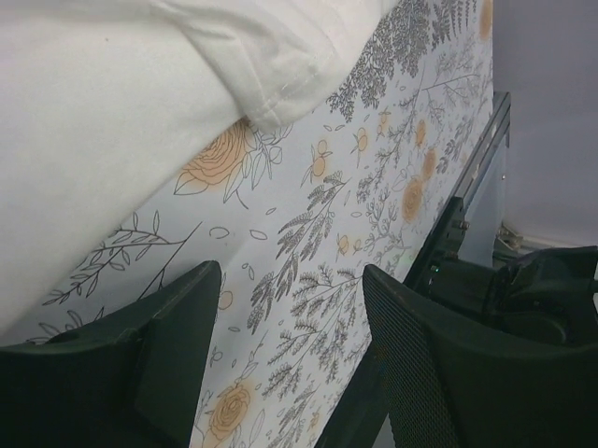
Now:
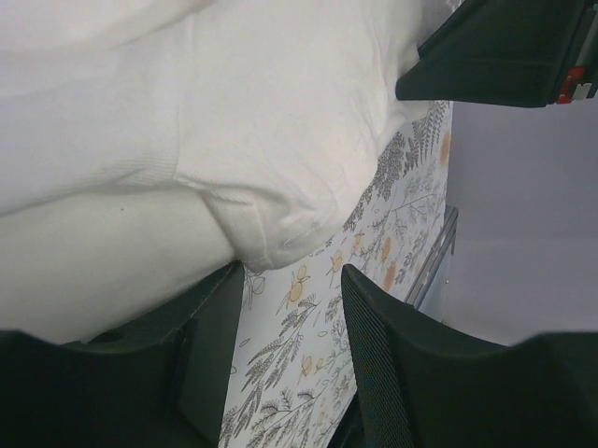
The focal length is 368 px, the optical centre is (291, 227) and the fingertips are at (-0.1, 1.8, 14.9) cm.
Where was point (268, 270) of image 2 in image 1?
[281, 136]
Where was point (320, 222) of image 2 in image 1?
[317, 67]
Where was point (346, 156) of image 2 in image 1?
[340, 4]
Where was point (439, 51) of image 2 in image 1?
out of view
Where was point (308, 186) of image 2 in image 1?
[297, 25]
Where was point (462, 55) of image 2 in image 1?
out of view
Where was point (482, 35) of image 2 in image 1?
out of view
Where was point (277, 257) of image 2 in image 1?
[279, 108]
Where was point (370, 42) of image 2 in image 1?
out of view
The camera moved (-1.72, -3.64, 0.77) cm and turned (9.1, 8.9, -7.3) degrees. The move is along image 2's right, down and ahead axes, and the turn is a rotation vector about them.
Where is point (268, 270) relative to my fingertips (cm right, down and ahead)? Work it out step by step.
In image 1: (281, 136)
Lens distortion: small
With the camera's turn undone = (281, 136) rotated by (-9.1, -8.9, 7.3) degrees = (232, 191)
Parallax in y = 191 − 270 = -79 px
Pixels from centre = 191 − 227 = -36 px
Depth = (focal length × move down − pixels from centre × move ahead) / parallax = (368 × (-3.64) − (-36) × 0.77) / (-79) = (-1339.52 − (-27.72)) / (-79) = -1311.8 / (-79) = 16.6 cm
Right of the camera = (x − centre x) × depth / focal length = (268 − 291) × 16.6 / 368 = -1.0 cm
Down from the camera = (y − centre y) × depth / focal length = (270 − 227) × 16.6 / 368 = 1.9 cm
From the fingertips = (right, down, depth) − fingertips = (-1.0, 1.9, 16.6) − (-0.1, 1.8, 14.9) = (-0.9, 0.1, 1.7) cm
Between the fingers? maybe
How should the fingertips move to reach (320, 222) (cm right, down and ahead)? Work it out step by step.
In image 1: (317, 67)
Lens distortion: small
With the camera's turn undone = (317, 67) rotated by (-9.1, -8.9, 7.3) degrees = (275, 134)
Parallax in y = 134 − 222 = -88 px
Pixels from centre = 134 − 227 = -93 px
Depth = (focal length × move down − pixels from centre × move ahead) / parallax = (368 × (-3.64) − (-93) × 0.77) / (-88) = (-1339.52 − (-71.61)) / (-88) = -1267.91 / (-88) = 14.4 cm
Right of the camera = (x − centre x) × depth / focal length = (320 − 291) × 14.4 / 368 = 1.1 cm
Down from the camera = (y − centre y) × depth / focal length = (222 − 227) × 14.4 / 368 = -0.2 cm
From the fingertips = (right, down, depth) − fingertips = (1.1, -0.2, 14.4) − (-0.1, 1.8, 14.9) = (1.2, -2.0, -0.5) cm
Between the fingers? maybe
